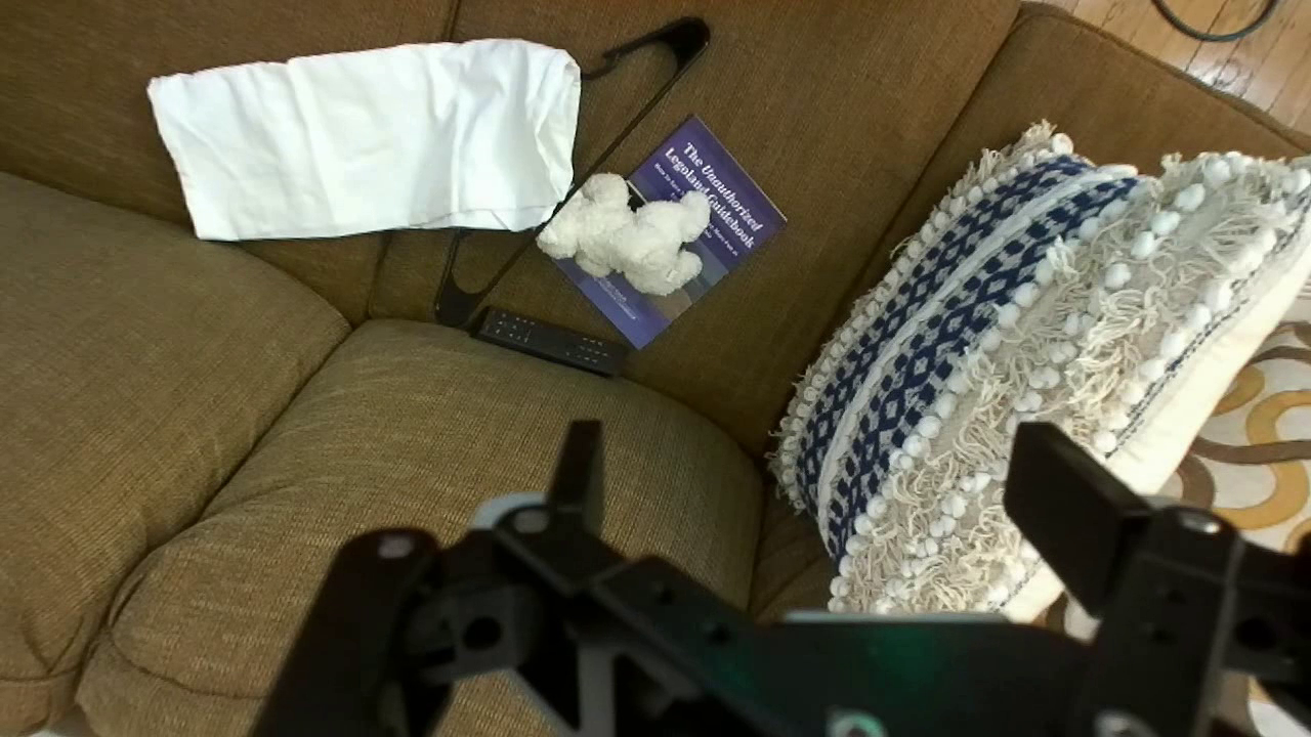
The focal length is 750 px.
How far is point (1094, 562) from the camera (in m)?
0.129
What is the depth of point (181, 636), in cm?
61.2
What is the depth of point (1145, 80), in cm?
79.0
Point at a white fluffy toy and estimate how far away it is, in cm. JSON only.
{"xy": [626, 242], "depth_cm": 79.8}
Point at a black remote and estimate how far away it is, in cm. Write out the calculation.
Pixel: (512, 331)
Edges: (481, 322), (621, 362)
Size in pixels = √((621 - 481)² + (362 - 322)²) = 146 px
True size ≈ 17.9 cm
Depth = focal length × true size / size in pixels = 750 × 17.9 / 146 = 92.0 cm
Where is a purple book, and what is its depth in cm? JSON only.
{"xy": [689, 165], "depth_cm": 82.4}
